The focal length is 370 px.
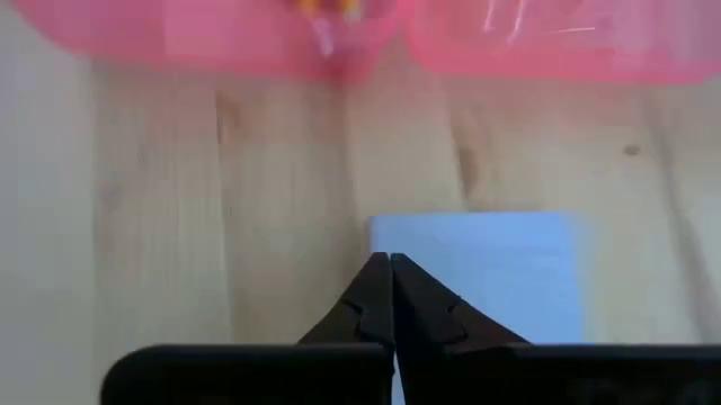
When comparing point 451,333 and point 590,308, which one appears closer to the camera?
point 451,333

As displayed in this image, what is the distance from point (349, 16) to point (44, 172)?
0.435 feet

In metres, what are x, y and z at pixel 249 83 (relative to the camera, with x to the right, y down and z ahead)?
(-0.043, -0.048, 0.145)

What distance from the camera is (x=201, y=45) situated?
0.146m

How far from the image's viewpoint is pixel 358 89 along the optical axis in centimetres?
14.8

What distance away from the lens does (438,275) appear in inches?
5.33

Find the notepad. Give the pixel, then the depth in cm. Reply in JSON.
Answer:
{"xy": [495, 276], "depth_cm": 13.8}

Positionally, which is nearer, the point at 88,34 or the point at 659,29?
the point at 88,34

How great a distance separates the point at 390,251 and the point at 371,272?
0.157ft

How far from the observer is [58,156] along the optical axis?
0.135m

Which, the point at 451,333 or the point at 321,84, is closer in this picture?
the point at 451,333

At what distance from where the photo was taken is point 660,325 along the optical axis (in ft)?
0.460

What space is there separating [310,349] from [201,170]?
12.0 centimetres

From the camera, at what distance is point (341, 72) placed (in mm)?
149

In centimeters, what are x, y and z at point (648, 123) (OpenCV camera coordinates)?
(12.6, -3.5, 15.5)

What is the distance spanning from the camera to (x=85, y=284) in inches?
5.03

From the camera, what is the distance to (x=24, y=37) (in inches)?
5.62

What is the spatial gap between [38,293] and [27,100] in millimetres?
74

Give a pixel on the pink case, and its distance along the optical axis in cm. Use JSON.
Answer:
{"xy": [372, 41], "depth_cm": 15.2}
